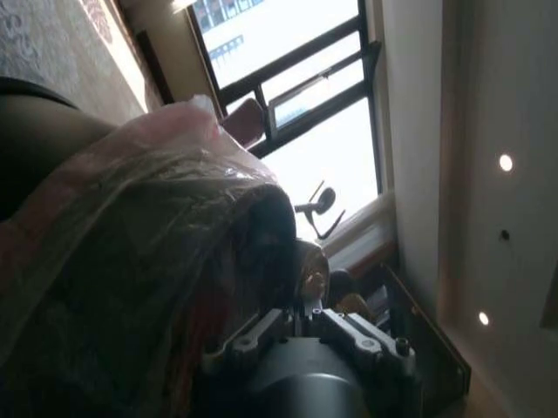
Can you tell how far the point at (167,38) is from the camera? Report lengths in m. Return JSON.
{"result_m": 2.54}
What's the distance from my viewpoint to the point at (463,253)? Report lengths in m. Return JSON.
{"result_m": 3.12}
Out of the point at (461,18) and the point at (343,115), which is closer in? Return JSON.
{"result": "point at (461,18)"}
What's the camera depth reading for the point at (448,23)? Report lengths in m. Return JSON.
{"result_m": 2.19}
